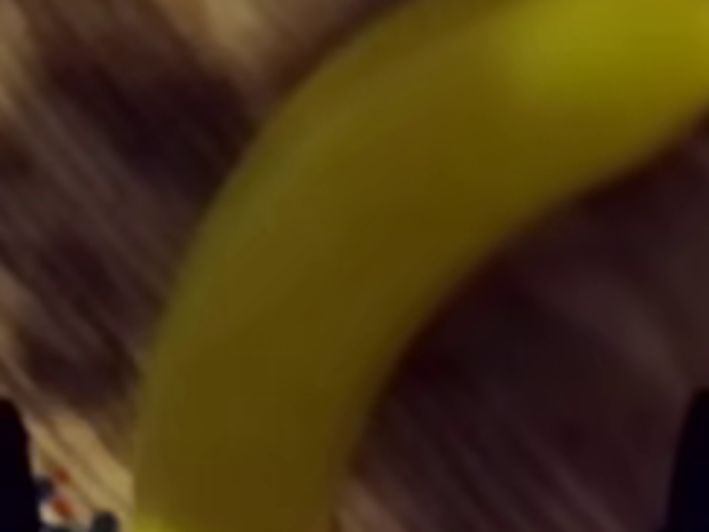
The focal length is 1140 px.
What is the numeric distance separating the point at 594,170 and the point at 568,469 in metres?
0.06

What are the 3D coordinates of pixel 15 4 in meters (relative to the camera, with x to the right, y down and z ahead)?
(-0.053, -0.040, 0.167)

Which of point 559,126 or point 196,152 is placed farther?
point 196,152

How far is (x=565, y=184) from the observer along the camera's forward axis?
0.451ft

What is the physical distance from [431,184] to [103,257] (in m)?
0.07

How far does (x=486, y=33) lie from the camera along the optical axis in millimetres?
129

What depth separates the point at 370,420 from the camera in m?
0.18

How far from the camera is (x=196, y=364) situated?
0.14 metres

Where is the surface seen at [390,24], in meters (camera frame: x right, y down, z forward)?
(0.004, -0.030, 0.137)

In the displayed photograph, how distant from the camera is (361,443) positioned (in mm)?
179

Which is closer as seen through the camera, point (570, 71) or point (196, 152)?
point (570, 71)

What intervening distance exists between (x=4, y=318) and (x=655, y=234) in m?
0.11

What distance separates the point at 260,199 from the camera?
136 mm

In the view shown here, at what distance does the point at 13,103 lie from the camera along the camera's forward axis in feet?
0.56

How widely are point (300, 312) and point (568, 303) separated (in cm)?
4.7

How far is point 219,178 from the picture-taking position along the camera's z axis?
0.17m

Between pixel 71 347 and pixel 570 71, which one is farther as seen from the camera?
pixel 71 347

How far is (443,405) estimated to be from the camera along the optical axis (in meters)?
0.17

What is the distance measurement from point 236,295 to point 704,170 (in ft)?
0.23

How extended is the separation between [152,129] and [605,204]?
2.71 inches

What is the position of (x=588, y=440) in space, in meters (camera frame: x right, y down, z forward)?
(0.036, 0.027, 0.171)
